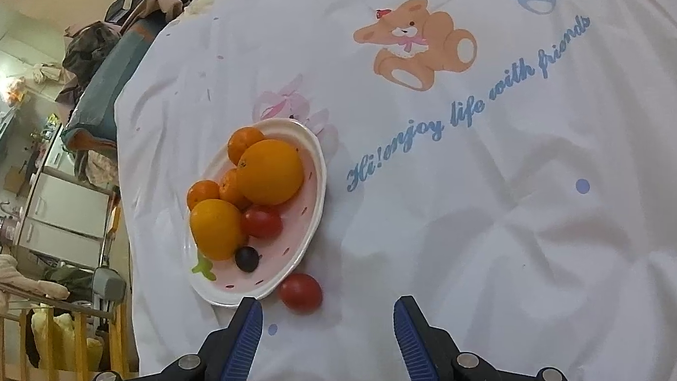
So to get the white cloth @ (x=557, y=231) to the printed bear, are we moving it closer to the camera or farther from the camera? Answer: farther
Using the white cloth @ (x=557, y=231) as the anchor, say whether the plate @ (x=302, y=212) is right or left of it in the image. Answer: left
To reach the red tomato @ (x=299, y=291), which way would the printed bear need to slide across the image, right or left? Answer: left
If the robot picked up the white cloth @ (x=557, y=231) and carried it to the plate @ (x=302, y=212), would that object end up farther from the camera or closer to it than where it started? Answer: farther
